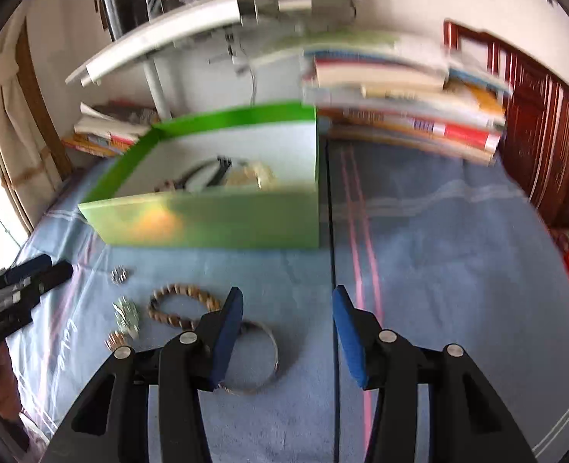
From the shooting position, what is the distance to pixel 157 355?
0.069 m

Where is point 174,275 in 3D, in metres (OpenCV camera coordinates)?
(-0.110, 0.043, 0.214)

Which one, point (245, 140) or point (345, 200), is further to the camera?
point (245, 140)

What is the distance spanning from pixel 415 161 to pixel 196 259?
29.7 centimetres

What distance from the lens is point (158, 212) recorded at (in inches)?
7.53

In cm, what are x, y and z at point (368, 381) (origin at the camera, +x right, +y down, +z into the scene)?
(2.7, 4.8, 6.2)

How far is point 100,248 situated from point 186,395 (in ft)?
1.014

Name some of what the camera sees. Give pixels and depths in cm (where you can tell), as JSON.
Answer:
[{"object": "green box", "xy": [235, 224], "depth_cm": 19.5}, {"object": "wooden bead bracelet", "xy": [181, 301]}, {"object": "black cable", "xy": [332, 252]}, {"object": "small silver ring", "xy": [119, 274]}, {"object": "metal bangle", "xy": [262, 351]}]

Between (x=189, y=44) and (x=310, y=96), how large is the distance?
37.6cm

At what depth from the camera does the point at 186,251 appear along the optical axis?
0.233 meters

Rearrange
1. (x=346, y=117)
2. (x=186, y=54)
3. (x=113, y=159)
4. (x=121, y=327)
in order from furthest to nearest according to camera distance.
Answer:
1. (x=113, y=159)
2. (x=186, y=54)
3. (x=346, y=117)
4. (x=121, y=327)

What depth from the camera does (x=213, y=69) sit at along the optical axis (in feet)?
1.462

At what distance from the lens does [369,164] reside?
0.934ft

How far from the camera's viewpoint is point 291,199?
16.9 centimetres

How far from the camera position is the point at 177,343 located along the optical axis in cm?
7.0

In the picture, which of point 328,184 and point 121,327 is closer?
point 121,327

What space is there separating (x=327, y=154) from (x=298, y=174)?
6.1cm

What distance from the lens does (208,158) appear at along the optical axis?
0.341 meters
